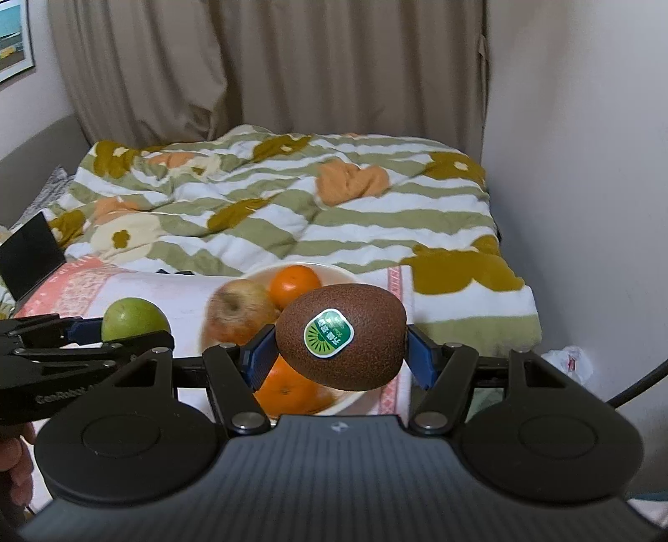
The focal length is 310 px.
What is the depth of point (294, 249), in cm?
73.2
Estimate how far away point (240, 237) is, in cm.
69.2
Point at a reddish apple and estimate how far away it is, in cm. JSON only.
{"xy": [240, 309], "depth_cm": 28.2}
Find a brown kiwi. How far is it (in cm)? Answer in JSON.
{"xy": [340, 336], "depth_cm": 11.3}
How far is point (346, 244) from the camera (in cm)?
72.9
